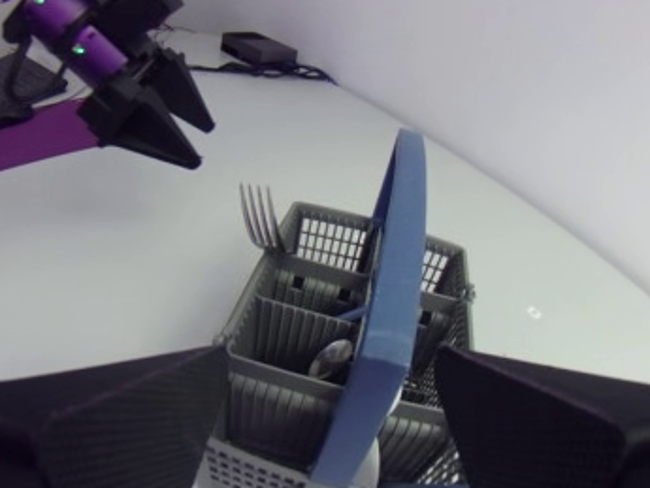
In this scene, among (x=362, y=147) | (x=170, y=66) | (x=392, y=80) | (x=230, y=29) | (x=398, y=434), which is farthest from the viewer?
(x=230, y=29)

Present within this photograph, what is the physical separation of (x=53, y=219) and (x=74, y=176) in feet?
0.344

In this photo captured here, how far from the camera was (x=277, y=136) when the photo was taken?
2.402 feet

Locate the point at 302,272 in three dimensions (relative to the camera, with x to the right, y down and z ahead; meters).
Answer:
(-0.016, 0.021, 0.312)

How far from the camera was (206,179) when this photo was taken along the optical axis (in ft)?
1.907

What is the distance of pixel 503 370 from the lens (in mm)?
75

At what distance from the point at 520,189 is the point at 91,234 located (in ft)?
2.326

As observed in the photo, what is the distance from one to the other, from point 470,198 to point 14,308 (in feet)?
2.169

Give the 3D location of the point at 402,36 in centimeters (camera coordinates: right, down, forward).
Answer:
(16.7, -45.5, 85.3)

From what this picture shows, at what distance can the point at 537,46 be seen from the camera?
24.69 inches

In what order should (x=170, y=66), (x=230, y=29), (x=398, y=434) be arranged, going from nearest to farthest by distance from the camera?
(x=398, y=434), (x=170, y=66), (x=230, y=29)

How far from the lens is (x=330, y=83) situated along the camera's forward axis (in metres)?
1.053

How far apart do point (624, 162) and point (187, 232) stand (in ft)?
2.186

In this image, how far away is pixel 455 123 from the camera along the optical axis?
818 mm

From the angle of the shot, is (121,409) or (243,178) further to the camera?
(243,178)

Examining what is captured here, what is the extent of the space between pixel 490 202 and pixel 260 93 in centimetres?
54.6

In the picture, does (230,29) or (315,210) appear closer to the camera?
(315,210)

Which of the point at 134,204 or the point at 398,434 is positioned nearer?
the point at 398,434

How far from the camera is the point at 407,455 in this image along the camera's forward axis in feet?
0.771

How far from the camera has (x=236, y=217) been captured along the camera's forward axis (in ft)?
1.718

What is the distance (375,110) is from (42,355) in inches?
33.04

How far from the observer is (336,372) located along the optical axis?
0.253 meters

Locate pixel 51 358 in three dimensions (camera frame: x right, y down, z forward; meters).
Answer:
(-0.242, 0.101, 0.313)
